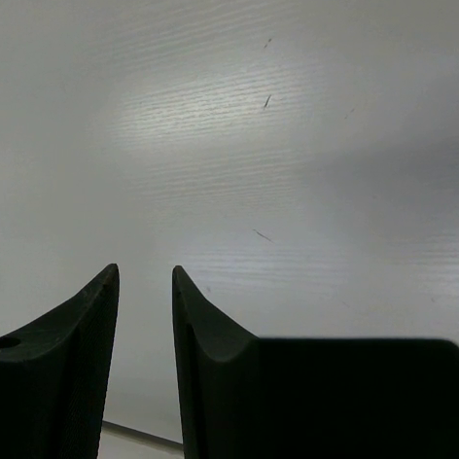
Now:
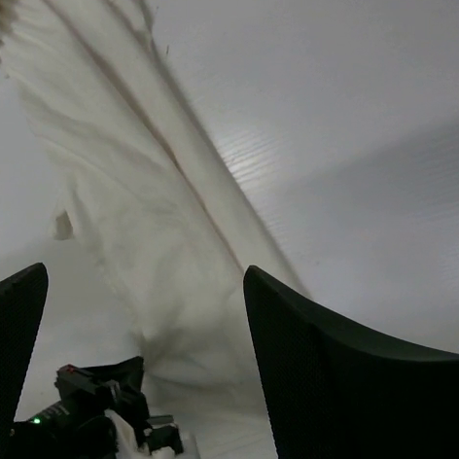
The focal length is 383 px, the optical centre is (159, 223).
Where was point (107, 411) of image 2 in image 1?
out of view
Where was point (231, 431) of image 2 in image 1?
out of view
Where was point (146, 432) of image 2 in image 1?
out of view
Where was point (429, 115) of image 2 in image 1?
out of view
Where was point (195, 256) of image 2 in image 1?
hidden
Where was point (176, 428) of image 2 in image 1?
out of view
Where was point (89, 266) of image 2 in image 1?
hidden
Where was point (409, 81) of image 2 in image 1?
out of view
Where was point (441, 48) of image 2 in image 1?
out of view
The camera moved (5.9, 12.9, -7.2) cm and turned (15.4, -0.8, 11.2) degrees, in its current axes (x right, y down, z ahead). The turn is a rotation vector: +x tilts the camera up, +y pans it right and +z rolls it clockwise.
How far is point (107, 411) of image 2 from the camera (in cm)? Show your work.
Match in image 1: out of view, so can't triangulate
Depth ~ 27.7 cm
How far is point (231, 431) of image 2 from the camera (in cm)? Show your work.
Match in image 1: out of view, so can't triangulate
Depth ~ 38.2 cm
